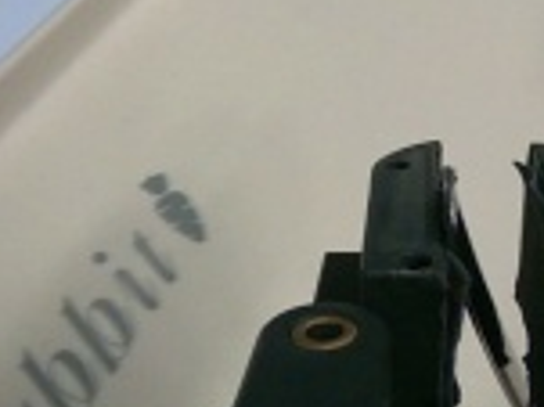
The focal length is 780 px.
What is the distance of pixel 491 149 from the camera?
233 mm

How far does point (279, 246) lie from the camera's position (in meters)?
0.195

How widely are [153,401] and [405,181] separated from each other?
0.298ft

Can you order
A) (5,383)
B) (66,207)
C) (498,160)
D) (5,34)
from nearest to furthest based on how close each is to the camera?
(5,383) < (66,207) < (5,34) < (498,160)

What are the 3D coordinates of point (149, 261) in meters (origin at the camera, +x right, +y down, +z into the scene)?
(-0.026, 0.013, 0.184)

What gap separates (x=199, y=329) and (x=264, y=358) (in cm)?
11.1

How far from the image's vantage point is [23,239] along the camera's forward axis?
0.178 meters

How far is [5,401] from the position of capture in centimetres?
16.2

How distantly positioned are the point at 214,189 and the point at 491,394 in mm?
86

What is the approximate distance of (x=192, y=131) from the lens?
204 mm

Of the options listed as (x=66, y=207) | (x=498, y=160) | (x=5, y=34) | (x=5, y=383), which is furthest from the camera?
(x=498, y=160)

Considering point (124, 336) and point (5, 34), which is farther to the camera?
point (5, 34)

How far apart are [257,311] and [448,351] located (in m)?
0.108

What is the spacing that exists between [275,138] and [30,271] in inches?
2.74

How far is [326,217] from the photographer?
0.203 metres

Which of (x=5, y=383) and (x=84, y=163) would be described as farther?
(x=84, y=163)

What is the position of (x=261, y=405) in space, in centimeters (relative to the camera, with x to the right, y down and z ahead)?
(-0.1, 1.6, 6.5)

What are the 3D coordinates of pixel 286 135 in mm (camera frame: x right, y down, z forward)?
(5, -18, 212)

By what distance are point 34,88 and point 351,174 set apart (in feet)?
0.264

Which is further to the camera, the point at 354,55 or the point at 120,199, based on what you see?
the point at 354,55

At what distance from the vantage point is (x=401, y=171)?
0.107 metres

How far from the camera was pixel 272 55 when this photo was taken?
8.81 inches

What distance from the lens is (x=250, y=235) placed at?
0.638ft
